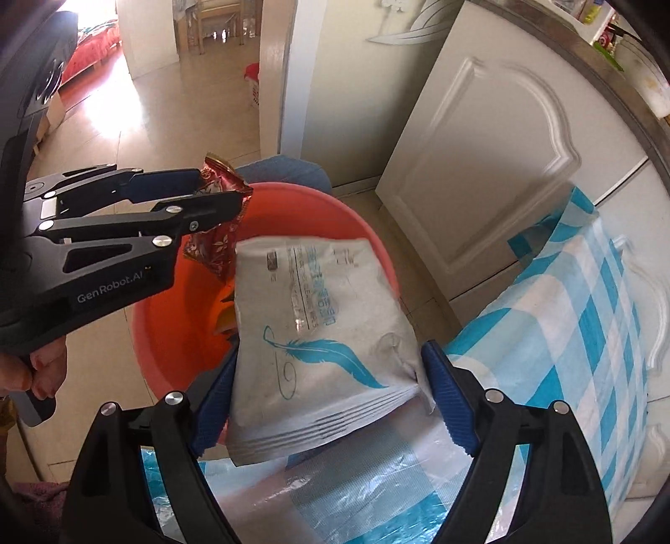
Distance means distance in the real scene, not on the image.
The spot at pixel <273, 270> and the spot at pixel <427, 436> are 4.4 inches apart.
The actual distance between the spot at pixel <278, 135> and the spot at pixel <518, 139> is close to 18.9 inches.
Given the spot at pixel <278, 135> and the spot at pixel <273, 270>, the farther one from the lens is the spot at pixel <278, 135>.
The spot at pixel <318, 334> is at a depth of 4.0 inches.
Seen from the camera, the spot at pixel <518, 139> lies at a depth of 12.2 inches.
